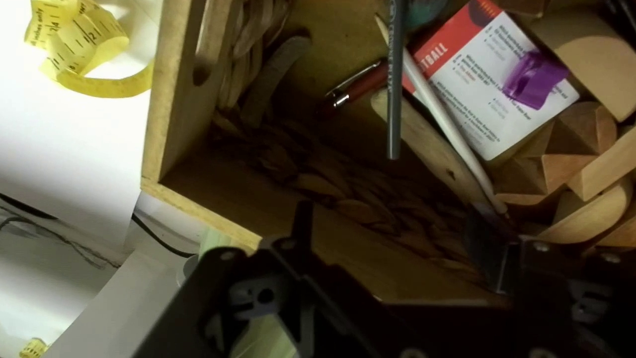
Say the yellow measuring tape is blown leftward. Does it drift toward the edge or the middle of the image?
the edge
Is the purple clip's pixel column index in the image lower than the yellow measuring tape's?
no
